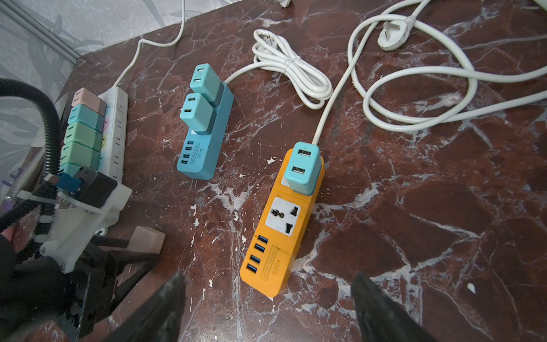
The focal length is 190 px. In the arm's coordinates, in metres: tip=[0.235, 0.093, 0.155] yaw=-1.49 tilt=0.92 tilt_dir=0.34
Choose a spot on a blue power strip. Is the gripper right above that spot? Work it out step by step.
Blue power strip: pixel (198, 158)
Spot straight below the gripper: (307, 271)
Gap right in the image ≈ -0.149 m
Gap up in the image ≈ 0.142 m
Image right, in the arm's axes = (cos(yaw), sin(yaw)) = (cos(-1.49), sin(-1.49)) = (0.081, -0.997)
Image up, in the arm's axes = (-sin(yaw), cos(yaw)) = (0.997, 0.081)
Move = gap right × image right + gap up × image up = -0.149 × (0.081, -0.997) + 0.142 × (0.997, 0.081) = (0.130, 0.160) m
New position = tip + move = (0.235, 0.093) + (0.130, 0.160) = (0.365, 0.253) m
Length of the move = √(0.130² + 0.160²) = 0.206 m
Lined up (within 0.02 m)? 0.206 ≥ 0.02, so no
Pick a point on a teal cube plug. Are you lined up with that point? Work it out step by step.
Teal cube plug: pixel (198, 114)
Spot straight below the gripper: (307, 271)
Gap right in the image ≈ -0.128 m
Gap up in the image ≈ 0.185 m
Image right, in the arm's axes = (cos(yaw), sin(yaw)) = (cos(-1.49), sin(-1.49)) = (0.081, -0.997)
Image up, in the arm's axes = (-sin(yaw), cos(yaw)) = (0.997, 0.081)
Move = gap right × image right + gap up × image up = -0.128 × (0.081, -0.997) + 0.185 × (0.997, 0.081) = (0.174, 0.143) m
New position = tip + move = (0.235, 0.093) + (0.174, 0.143) = (0.409, 0.236) m
Length of the move = √(0.174² + 0.143²) = 0.225 m
Lined up (within 0.02 m)? 0.225 ≥ 0.02, so no
